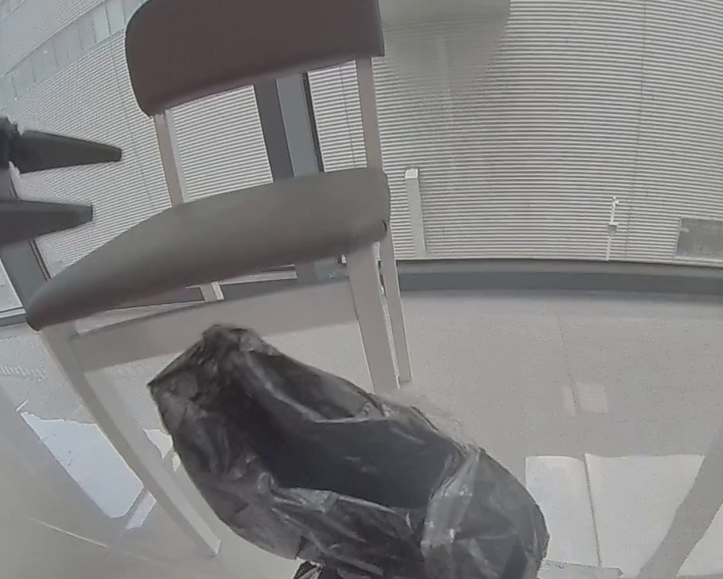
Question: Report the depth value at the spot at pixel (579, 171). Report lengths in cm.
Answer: 99.4 cm

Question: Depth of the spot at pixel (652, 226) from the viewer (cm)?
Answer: 97.9 cm

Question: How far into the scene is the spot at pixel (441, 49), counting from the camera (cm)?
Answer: 98.5 cm

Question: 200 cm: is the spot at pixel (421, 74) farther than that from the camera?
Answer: No

